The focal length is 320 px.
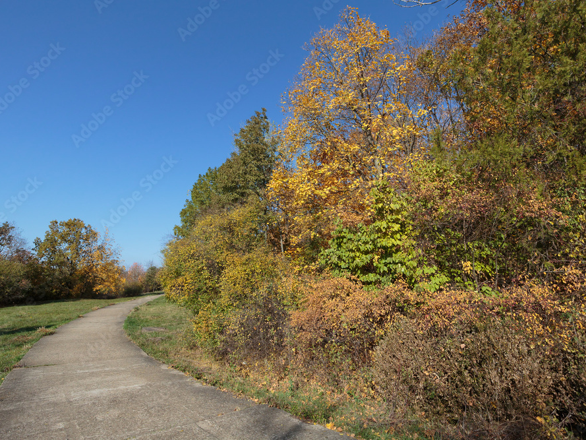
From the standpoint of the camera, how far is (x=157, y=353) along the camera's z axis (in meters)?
9.21

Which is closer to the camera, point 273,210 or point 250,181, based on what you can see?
point 273,210

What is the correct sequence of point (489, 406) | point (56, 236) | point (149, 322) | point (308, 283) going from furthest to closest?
point (56, 236) → point (149, 322) → point (308, 283) → point (489, 406)

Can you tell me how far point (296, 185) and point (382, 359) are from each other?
706cm

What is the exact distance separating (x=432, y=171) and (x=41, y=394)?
28.3 feet

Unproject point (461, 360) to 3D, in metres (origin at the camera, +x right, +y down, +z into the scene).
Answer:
(2.13, 1.78, 4.17)

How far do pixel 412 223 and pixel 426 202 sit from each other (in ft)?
1.66

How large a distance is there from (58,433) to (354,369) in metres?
4.59

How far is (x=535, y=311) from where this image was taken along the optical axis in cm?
451

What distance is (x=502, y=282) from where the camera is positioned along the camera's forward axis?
20.1 ft

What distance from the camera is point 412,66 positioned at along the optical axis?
11.6 metres

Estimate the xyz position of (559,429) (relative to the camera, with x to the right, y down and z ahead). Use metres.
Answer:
(2.62, 2.06, 3.27)

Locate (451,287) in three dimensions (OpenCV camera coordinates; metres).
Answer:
(2.87, 1.23, 5.98)

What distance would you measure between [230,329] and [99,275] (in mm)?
40852

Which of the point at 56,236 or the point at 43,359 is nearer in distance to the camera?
the point at 43,359

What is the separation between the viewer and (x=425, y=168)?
7.20m

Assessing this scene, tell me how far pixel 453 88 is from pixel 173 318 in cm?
1733

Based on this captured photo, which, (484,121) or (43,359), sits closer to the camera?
(484,121)

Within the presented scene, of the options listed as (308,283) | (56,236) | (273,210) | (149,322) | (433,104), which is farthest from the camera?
(56,236)

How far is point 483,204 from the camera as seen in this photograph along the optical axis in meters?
5.76

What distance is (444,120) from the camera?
11.0 meters

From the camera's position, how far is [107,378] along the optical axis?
6.74 metres

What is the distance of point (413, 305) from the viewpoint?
19.4 feet
